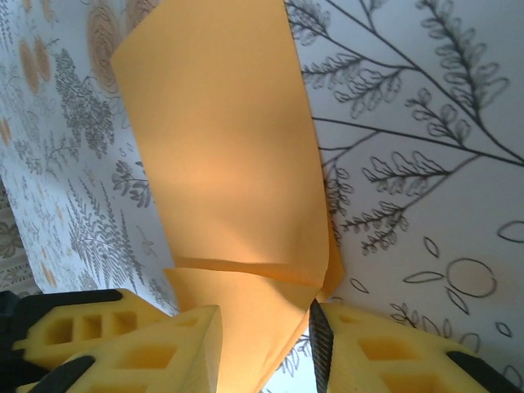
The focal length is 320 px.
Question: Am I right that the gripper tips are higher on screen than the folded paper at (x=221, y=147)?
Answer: no

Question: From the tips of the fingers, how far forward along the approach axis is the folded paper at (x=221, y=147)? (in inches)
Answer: 1.5

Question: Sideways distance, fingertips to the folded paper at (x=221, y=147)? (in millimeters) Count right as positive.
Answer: -16

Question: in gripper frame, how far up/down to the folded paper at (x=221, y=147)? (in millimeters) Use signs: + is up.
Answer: 40

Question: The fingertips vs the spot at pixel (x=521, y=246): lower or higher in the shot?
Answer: lower

